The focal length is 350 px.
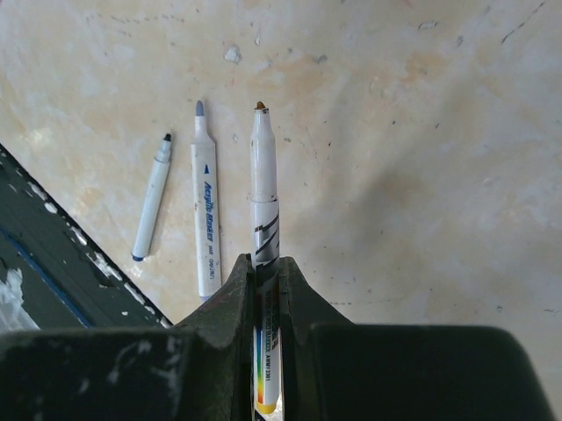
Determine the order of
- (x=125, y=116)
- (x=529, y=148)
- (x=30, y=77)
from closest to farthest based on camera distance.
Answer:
(x=529, y=148) < (x=125, y=116) < (x=30, y=77)

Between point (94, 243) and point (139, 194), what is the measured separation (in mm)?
64

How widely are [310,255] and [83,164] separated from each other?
0.536 ft

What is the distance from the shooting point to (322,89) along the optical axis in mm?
150

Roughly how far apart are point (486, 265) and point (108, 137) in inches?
8.46

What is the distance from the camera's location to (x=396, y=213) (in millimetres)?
151

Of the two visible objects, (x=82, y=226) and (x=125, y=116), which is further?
(x=82, y=226)

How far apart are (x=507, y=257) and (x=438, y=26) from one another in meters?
0.094

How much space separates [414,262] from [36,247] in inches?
11.05

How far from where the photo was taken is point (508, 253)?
0.137 metres

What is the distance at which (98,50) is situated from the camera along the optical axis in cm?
19.5

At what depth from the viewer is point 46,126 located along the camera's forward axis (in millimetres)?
232

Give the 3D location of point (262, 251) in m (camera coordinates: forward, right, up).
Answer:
(0.118, -0.006, -0.013)

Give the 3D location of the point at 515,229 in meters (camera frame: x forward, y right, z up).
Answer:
(0.134, 0.092, -0.006)

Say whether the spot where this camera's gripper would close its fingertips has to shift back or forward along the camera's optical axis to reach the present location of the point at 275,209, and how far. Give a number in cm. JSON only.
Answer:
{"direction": "back", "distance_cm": 3.2}

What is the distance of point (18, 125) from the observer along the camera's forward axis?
0.800 feet

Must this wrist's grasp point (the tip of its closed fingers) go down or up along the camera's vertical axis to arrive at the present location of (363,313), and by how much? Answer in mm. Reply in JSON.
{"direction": "down", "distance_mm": 30}

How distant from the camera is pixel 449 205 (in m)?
0.141

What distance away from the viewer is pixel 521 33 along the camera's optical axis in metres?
0.117

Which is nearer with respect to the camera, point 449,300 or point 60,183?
point 449,300

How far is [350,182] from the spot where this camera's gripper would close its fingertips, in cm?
5.0

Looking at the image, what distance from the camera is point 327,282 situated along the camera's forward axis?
17.5 centimetres

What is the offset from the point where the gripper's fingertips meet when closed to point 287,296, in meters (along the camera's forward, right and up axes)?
(-0.053, 0.006, -0.003)

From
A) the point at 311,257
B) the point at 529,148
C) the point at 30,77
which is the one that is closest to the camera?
the point at 529,148

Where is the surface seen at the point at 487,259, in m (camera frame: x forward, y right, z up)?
(0.141, 0.085, -0.019)

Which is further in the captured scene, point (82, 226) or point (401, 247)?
point (82, 226)

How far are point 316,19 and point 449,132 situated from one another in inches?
2.82
